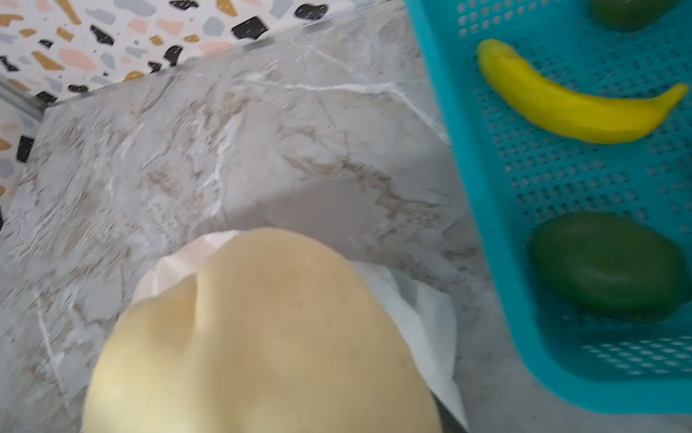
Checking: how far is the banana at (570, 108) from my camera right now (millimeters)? Roughly 336mm from the viewpoint.
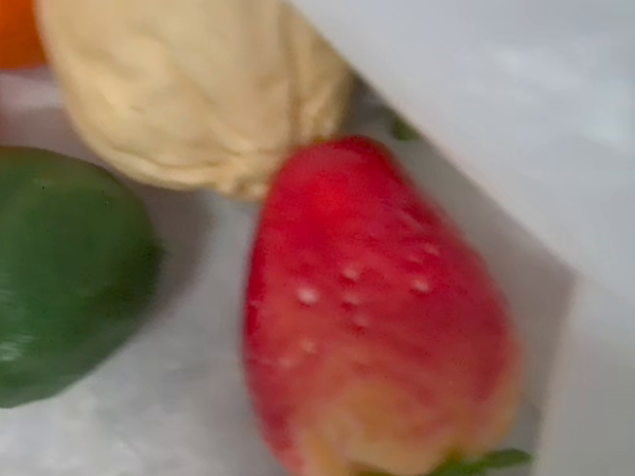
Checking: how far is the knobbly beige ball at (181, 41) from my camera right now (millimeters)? Roughly 145mm from the viewpoint.
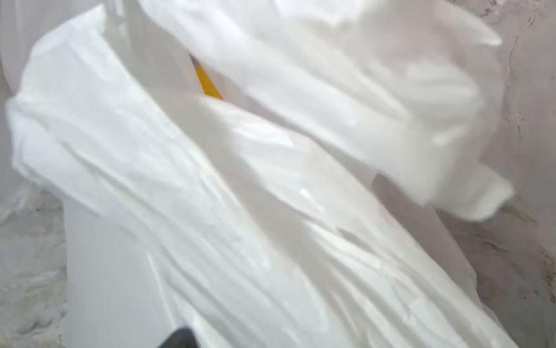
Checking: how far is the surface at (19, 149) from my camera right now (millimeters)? Roughly 136mm from the viewpoint.
